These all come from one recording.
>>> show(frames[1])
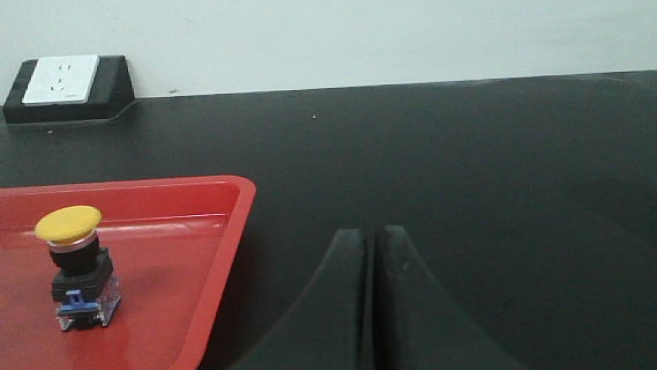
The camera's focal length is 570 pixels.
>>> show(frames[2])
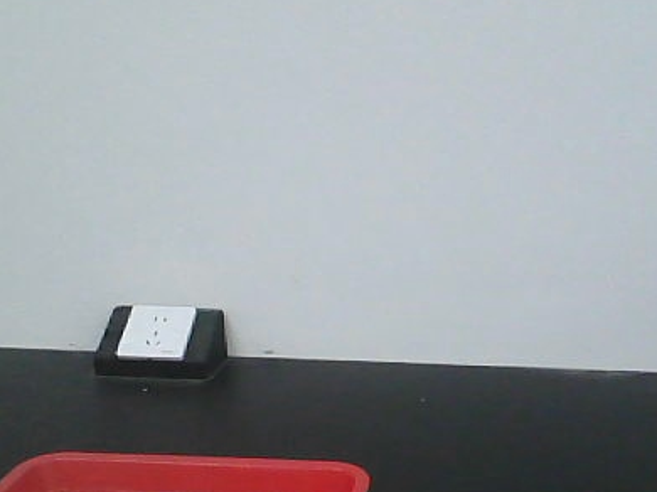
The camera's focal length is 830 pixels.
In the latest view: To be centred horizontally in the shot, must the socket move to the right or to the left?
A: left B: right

B

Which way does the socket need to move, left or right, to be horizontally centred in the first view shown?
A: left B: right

B

